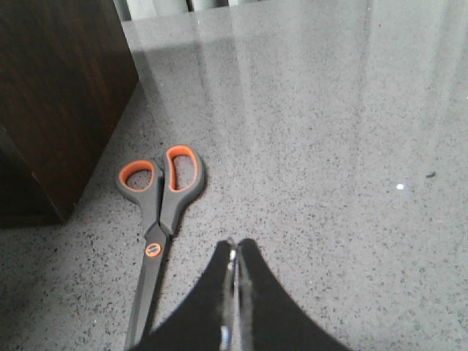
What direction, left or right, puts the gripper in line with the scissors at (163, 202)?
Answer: left
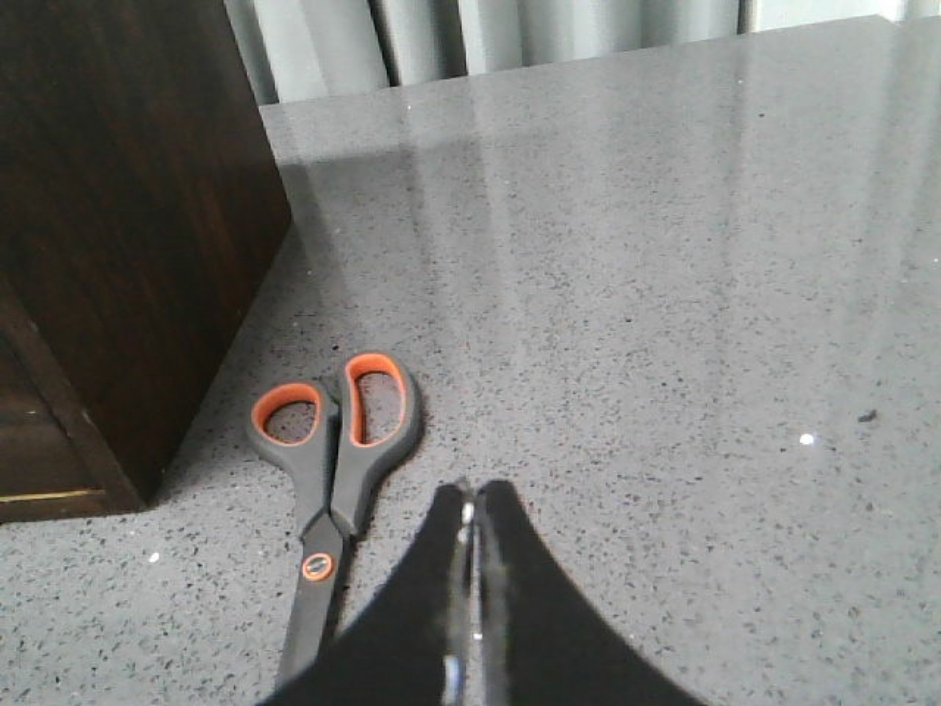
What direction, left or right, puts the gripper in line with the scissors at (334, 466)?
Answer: left
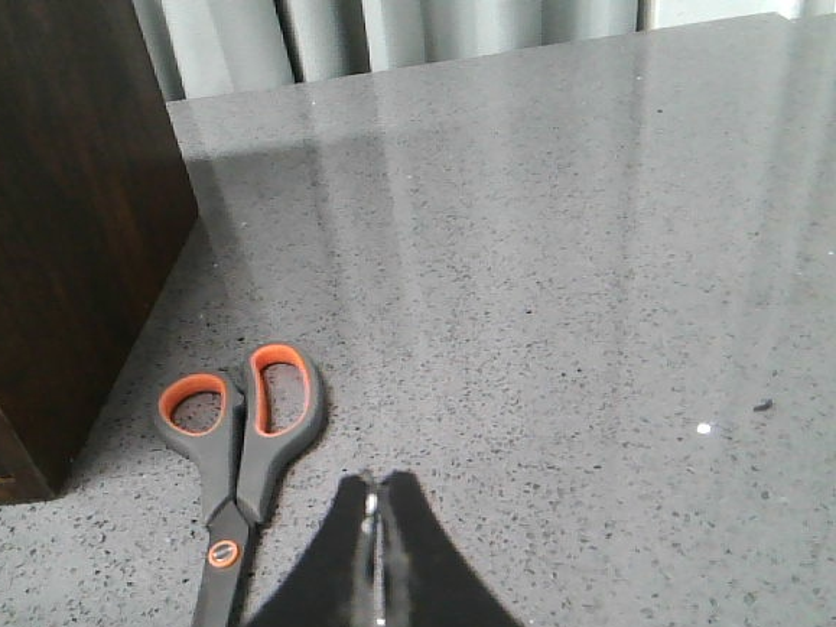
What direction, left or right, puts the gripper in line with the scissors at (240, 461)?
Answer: left
